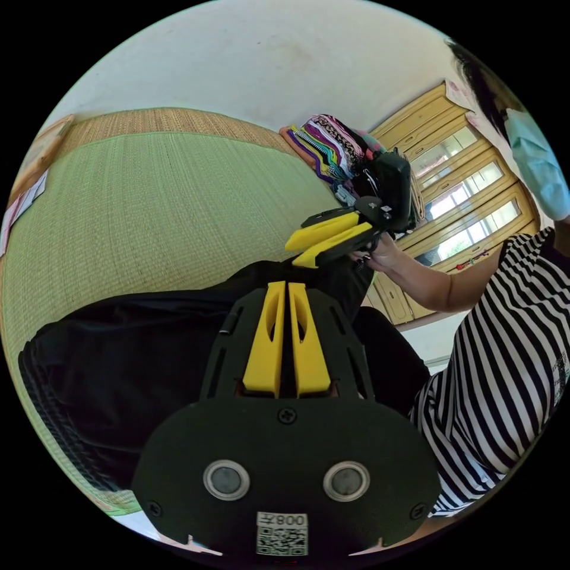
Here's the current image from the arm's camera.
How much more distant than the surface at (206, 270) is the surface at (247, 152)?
25.6 cm

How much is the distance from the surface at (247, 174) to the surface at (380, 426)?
68.9 cm

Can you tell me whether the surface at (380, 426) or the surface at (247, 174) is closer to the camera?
the surface at (380, 426)

